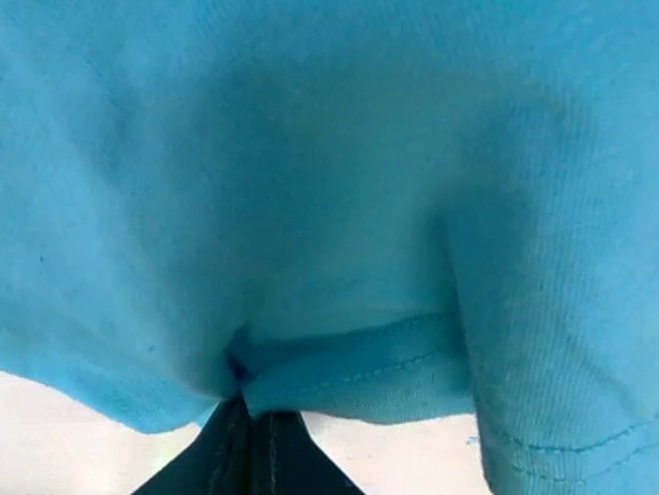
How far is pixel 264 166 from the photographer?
3.37 inches

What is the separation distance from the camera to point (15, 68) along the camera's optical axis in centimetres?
7.5

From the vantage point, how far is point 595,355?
3.22 inches

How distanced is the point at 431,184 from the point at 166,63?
0.117 feet

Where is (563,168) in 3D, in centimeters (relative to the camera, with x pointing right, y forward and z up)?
(2.6, 7.3, 0.9)

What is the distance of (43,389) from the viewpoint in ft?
0.491

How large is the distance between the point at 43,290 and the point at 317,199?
0.051m

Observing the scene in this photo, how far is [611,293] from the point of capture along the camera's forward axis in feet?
0.259

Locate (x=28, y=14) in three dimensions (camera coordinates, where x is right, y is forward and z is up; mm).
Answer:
(-33, 70, 25)

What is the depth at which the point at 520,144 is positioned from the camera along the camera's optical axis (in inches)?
2.90

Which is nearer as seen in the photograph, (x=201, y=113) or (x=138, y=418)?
(x=201, y=113)

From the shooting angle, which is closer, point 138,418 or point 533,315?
point 533,315

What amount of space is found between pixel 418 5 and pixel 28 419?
0.492 feet

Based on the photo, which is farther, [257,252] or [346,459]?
[346,459]

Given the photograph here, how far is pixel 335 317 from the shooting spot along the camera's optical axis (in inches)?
4.40

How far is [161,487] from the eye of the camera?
0.085 m

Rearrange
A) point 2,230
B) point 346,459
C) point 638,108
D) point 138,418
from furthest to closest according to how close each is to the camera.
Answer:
1. point 346,459
2. point 138,418
3. point 2,230
4. point 638,108

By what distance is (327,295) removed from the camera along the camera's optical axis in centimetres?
10.7

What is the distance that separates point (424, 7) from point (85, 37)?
0.037 metres

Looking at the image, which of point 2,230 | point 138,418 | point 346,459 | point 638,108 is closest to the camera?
point 638,108

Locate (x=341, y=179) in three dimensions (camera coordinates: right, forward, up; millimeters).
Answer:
(2, 87, 9)

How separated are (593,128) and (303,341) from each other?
0.065m

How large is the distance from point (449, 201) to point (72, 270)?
60 mm
